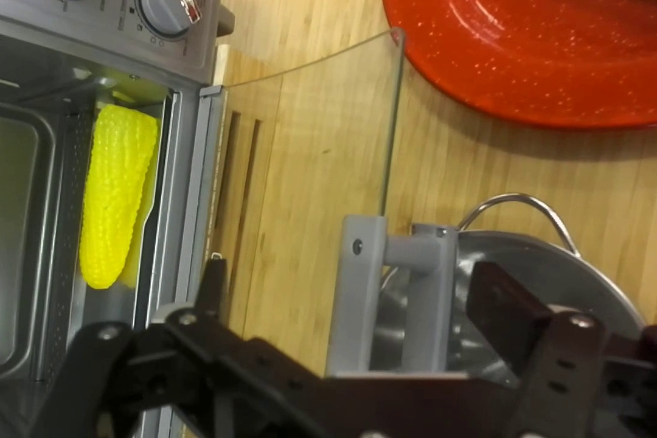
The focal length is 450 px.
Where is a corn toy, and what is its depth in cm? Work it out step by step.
Location: (117, 194)
Opposite edges: (102, 288), (130, 109)
Apparent size = sqrt((130 - 102)**2 + (288 - 109)**2) = 181 px
Real size ~ 15.8 cm
Distance from the camera = focal length * real size / apparent size = 450 * 15.8 / 181 = 39.3 cm
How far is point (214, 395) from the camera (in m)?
0.098
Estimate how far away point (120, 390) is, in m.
0.096
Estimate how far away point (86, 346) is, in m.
0.102
